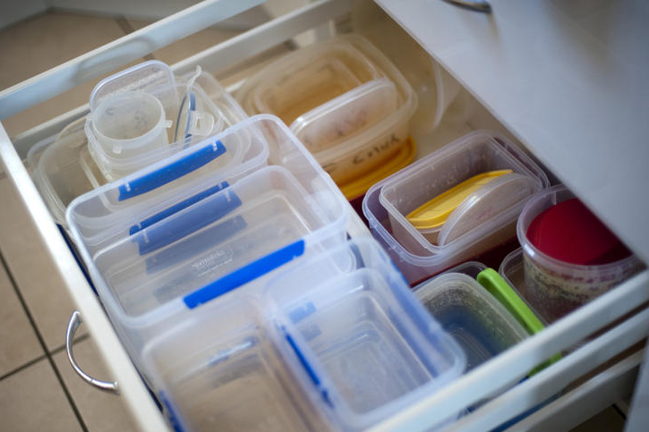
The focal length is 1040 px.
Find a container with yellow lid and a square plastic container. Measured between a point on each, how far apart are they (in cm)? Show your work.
Container with yellow lid: pixel (452, 202), depth: about 98.4 cm
Square plastic container: pixel (203, 226), depth: about 93.5 cm
Offset in the image plane: about 23.3 cm
Depth offset = 98.4 - 93.5 = 4.9 cm
Distance = sqrt(offset in the image plane^2 + depth offset^2) = sqrt(23.3^2 + 4.9^2) = 23.8 cm
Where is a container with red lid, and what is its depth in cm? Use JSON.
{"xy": [567, 253], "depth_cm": 87.3}
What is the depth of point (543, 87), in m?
0.840
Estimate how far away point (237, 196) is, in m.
0.935
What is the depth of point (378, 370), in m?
0.857
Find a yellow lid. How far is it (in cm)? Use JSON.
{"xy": [449, 200], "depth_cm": 99.1}
